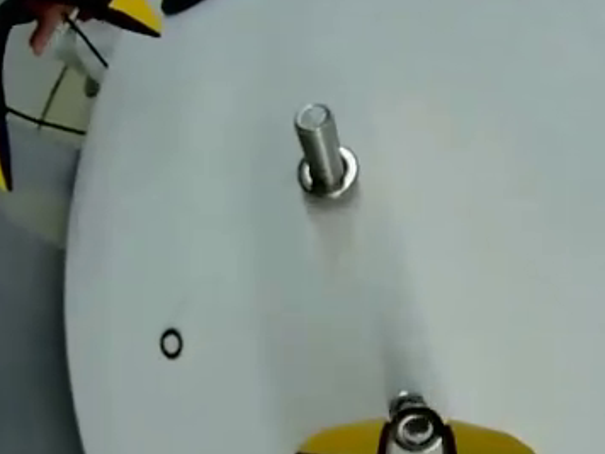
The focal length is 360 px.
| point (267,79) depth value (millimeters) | 276 |
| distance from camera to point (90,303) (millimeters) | 235 |
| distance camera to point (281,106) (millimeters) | 260 |
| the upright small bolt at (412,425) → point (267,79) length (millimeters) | 261 |
